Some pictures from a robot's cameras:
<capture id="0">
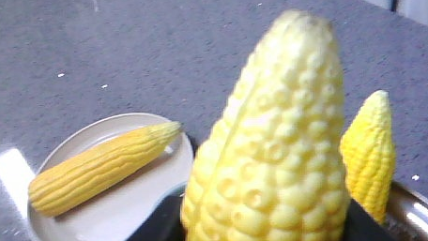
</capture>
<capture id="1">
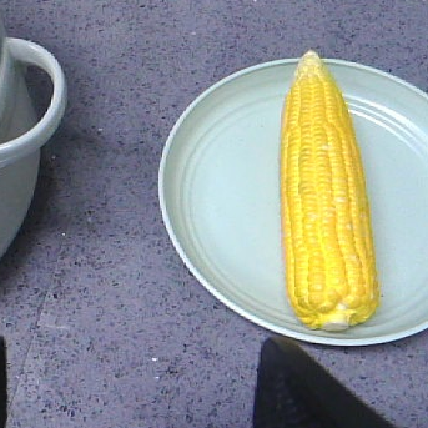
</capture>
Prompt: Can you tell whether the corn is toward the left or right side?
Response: right

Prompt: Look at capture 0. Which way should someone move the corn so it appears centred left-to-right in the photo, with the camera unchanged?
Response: right

